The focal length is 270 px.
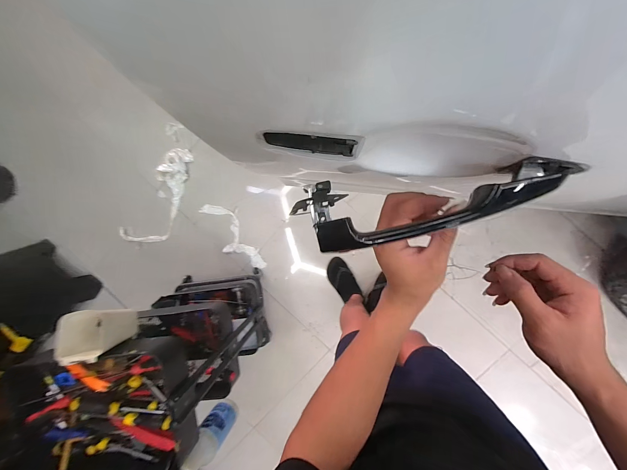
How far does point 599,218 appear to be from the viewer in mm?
1088

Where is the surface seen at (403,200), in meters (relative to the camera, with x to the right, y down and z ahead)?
(0.094, -0.036, 0.276)

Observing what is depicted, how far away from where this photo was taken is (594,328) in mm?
253

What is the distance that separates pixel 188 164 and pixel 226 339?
0.867 metres

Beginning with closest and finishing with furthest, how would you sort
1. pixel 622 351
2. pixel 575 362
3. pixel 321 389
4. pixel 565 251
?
pixel 575 362 → pixel 321 389 → pixel 565 251 → pixel 622 351

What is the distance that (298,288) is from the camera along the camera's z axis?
1412mm

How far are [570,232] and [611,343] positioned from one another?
0.686 metres

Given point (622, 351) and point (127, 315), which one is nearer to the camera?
point (127, 315)

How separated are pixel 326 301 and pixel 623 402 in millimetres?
1197

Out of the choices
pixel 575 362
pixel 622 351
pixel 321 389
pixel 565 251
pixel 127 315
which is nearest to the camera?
pixel 575 362

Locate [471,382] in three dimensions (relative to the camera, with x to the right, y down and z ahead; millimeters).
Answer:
(365, 342, 614)

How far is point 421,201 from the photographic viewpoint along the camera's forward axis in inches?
10.65

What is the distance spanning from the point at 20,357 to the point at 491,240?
2632 mm

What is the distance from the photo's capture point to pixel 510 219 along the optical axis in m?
1.234

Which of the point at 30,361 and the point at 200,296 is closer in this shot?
the point at 200,296

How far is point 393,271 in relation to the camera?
0.285 meters

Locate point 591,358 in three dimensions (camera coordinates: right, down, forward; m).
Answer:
(0.260, 0.116, 0.249)

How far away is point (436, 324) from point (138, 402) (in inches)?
50.78

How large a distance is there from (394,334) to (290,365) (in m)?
1.306

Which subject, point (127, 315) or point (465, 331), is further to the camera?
point (465, 331)

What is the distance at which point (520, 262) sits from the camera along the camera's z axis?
0.293m

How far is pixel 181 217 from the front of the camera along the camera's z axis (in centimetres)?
138.4

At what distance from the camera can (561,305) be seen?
0.853 ft
